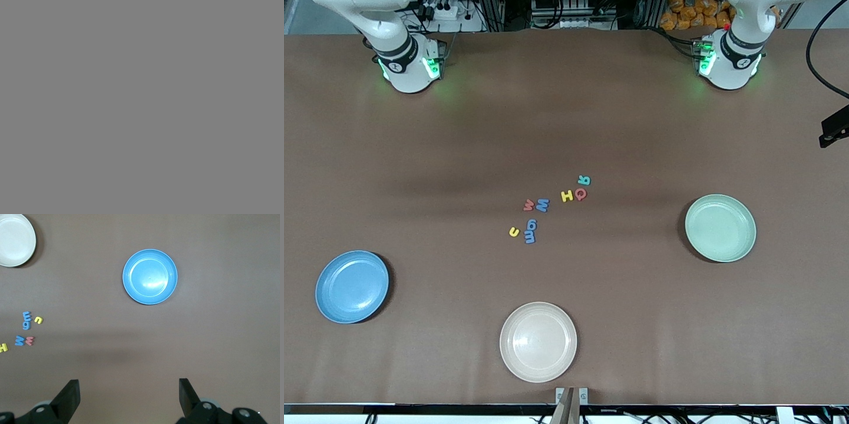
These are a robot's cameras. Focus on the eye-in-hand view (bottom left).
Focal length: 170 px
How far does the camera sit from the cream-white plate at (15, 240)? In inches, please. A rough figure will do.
Maybe 24 in.

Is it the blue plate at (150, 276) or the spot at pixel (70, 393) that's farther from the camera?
Farther: the blue plate at (150, 276)

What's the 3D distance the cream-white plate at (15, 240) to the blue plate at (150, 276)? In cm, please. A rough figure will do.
I'd say 52 cm.

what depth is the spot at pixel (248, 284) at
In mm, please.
The depth is 621 mm.

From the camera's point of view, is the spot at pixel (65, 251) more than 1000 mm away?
No.

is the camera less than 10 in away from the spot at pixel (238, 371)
No.

